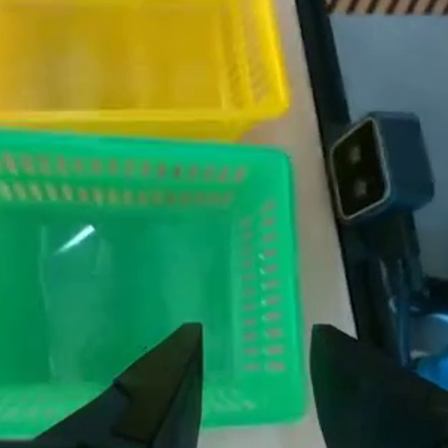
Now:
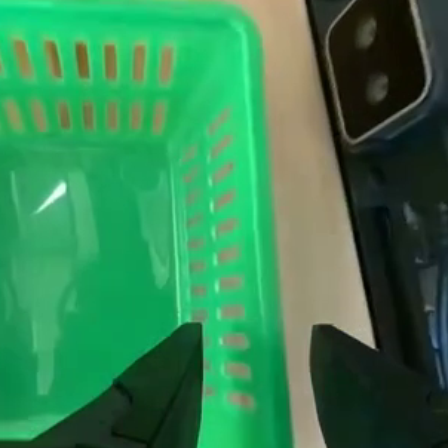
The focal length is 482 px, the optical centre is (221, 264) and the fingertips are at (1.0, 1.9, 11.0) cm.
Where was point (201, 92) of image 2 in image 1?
[254, 189]
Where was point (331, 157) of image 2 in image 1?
[332, 224]
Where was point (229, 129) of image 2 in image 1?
[274, 214]
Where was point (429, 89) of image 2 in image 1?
[388, 195]
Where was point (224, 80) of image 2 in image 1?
[270, 187]
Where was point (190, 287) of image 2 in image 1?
[244, 302]
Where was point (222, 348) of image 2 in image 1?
[266, 338]
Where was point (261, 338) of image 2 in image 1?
[292, 332]
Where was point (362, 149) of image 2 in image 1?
[352, 223]
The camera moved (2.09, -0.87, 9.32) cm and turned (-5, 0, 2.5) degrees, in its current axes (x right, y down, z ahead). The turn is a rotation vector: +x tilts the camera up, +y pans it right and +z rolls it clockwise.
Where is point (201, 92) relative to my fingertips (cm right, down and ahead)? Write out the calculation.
Match in image 1: (254, 189)
Lens distortion: small
Corrected for the turn = (254, 189) rotated by (5, 0, -2.5) degrees = (250, 144)
Shift in y = 144 - 92 = 52 px
Pixels from centre = 144 - 264 = -120 px
Depth = (focal length * move down - pixels from centre * move ahead) / shift = (482 * (-0.87) - (-120) * 9.32) / 52 = (-419.34 - (-1118.4)) / 52 = 699.06 / 52 = 13.4 cm
Right of the camera = (x - centre x) * depth / focal length = (201 - 221) * 13.4 / 482 = -0.6 cm
Down from the camera = (y - centre y) * depth / focal length = (92 - 264) * 13.4 / 482 = -4.8 cm
From the fingertips = (right, down, depth) - fingertips = (-0.6, -4.8, 13.4) - (1.0, 1.9, 11.0) = (-1.6, -6.7, 2.4) cm
Would closing now pinch that exact spot? no
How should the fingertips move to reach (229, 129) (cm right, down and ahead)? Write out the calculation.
Match in image 1: (274, 214)
Lens distortion: small
Corrected for the turn = (274, 214) rotated by (5, 0, -2.5) degrees = (272, 169)
Shift in x = 272 - 229 = 43 px
Pixels from centre = 272 - 221 = 51 px
Depth = (focal length * move right - pixels from centre * move ahead) / shift = (482 * 2.09 - 51 * 9.32) / 43 = (1007.38 - 475.32) / 43 = 532.06 / 43 = 12.4 cm
Right of the camera = (x - centre x) * depth / focal length = (229 - 221) * 12.4 / 482 = 0.2 cm
Down from the camera = (y - centre y) * depth / focal length = (129 - 264) * 12.4 / 482 = -3.5 cm
From the fingertips = (right, down, depth) - fingertips = (0.2, -3.5, 12.4) - (1.0, 1.9, 11.0) = (-0.8, -5.4, 1.4) cm
Would closing now pinch that exact spot? no
